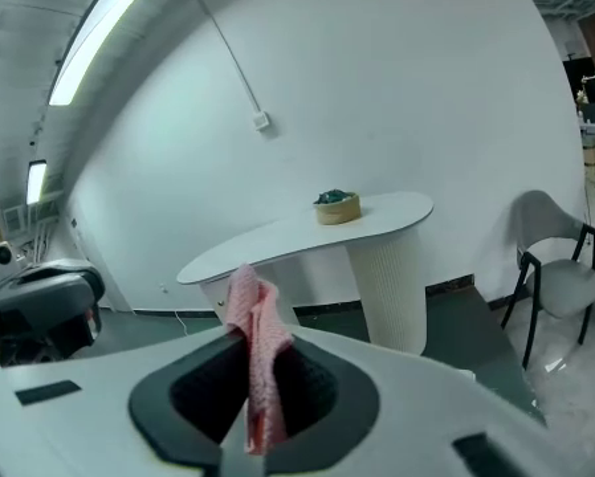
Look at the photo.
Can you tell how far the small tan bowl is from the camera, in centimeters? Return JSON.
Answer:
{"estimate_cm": 74.0}
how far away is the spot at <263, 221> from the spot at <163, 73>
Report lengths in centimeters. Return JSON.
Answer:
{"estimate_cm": 133.9}
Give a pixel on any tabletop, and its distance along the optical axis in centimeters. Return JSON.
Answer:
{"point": [294, 239], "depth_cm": 80.7}
